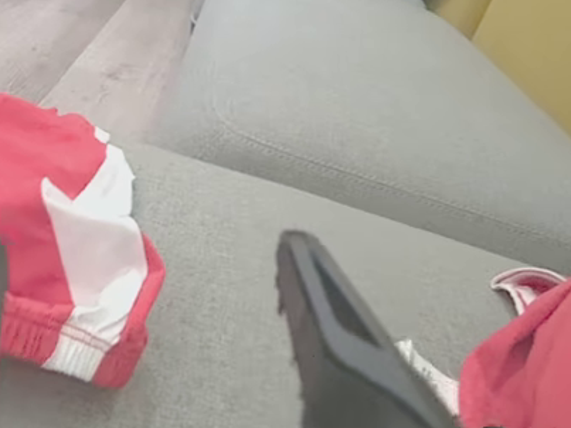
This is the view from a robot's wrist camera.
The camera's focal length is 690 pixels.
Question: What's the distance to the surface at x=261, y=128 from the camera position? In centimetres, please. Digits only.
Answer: 70.6

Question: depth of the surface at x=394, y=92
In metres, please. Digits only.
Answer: 0.869

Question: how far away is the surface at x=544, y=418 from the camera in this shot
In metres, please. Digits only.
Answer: 0.307

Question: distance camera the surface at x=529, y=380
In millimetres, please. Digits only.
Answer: 332

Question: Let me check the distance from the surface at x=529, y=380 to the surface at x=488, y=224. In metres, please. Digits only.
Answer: 0.414

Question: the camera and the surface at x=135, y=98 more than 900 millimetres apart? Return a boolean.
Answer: true

